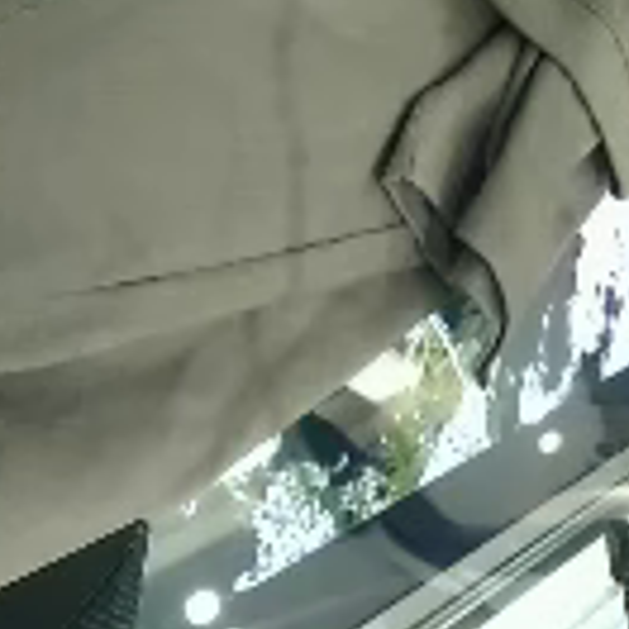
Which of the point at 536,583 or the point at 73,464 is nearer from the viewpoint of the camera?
the point at 73,464

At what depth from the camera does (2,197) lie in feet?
0.987

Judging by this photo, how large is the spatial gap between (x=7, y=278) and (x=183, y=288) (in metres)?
0.055

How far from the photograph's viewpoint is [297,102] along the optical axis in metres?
0.353

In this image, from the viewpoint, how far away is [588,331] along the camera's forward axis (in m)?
0.474

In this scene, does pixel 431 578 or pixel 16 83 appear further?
pixel 431 578

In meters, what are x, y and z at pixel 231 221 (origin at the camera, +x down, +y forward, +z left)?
(-0.028, 0.347, 0.025)

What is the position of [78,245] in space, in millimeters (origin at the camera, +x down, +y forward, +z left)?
(-19, 316, 64)

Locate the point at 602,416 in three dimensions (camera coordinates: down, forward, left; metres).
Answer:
(0.044, 0.484, -0.123)

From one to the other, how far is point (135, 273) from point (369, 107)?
3.80 inches

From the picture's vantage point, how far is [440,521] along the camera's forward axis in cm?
42.3

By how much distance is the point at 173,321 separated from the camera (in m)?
0.339

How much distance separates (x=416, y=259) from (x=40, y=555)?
0.164m

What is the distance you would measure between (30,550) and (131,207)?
0.323 ft

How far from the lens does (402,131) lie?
378 millimetres

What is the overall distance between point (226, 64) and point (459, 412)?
0.532 ft

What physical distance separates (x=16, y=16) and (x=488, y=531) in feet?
0.848

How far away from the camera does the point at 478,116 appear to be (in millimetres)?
392

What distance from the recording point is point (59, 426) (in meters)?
0.315

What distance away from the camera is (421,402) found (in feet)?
1.353
